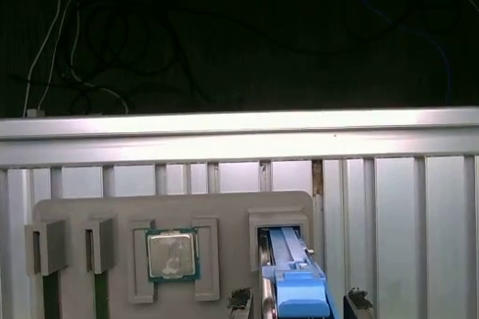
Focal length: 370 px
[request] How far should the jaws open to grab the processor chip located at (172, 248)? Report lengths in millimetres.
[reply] 34 millimetres
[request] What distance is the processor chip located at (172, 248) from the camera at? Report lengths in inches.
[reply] 10.1 inches
